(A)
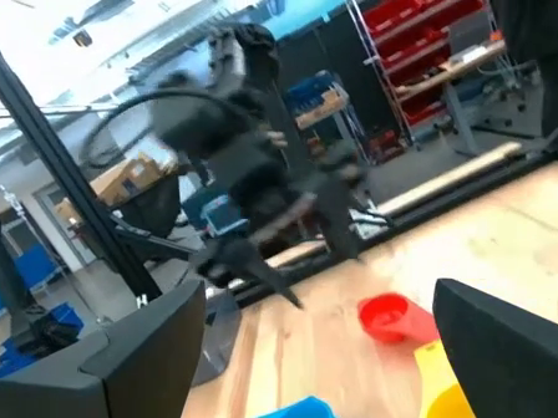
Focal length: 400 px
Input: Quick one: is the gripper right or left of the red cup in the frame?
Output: Left.
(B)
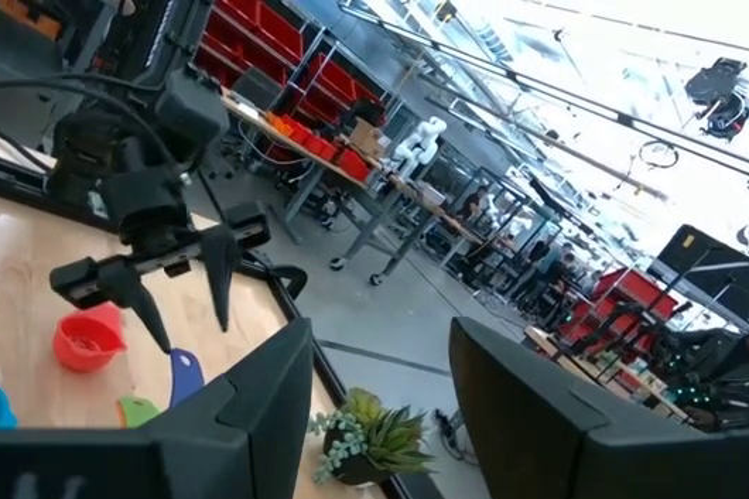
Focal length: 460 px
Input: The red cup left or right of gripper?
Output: Left.
